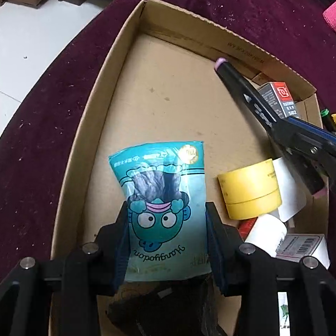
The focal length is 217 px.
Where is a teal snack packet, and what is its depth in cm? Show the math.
Location: (162, 208)
Opposite edges: (127, 213), (205, 209)
Size in the image = √((205 − 127)² + (213 − 209)²) = 78 px
True size ≈ 3.9 cm
Depth = focal length × true size ÷ size in the image = 217 × 3.9 ÷ 78 = 10.8 cm
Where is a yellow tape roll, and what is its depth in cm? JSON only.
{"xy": [250, 189], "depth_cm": 12.5}
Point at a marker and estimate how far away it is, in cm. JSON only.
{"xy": [245, 92], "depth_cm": 16.8}
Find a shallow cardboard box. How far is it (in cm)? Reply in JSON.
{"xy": [101, 96], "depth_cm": 11.9}
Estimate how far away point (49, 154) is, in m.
0.128
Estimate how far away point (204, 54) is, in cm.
18.3
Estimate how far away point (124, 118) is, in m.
0.146
